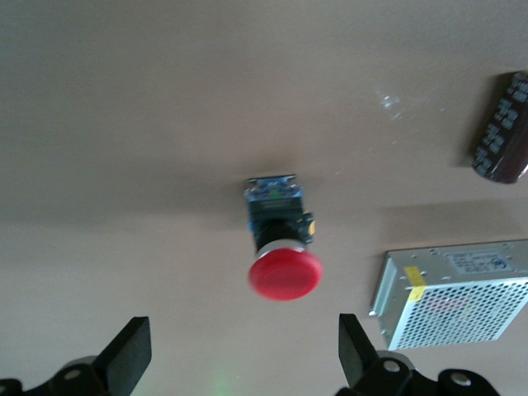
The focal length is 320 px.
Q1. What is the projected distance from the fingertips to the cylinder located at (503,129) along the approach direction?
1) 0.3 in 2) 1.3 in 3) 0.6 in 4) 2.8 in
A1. 2

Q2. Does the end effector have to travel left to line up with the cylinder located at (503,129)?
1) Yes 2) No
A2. 2

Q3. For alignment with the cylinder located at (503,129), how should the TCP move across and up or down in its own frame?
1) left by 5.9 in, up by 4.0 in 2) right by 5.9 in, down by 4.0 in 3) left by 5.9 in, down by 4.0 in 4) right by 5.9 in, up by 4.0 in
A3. 4

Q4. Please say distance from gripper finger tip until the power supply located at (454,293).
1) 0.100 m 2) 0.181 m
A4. 2

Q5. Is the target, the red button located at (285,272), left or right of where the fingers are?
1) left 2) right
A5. 2

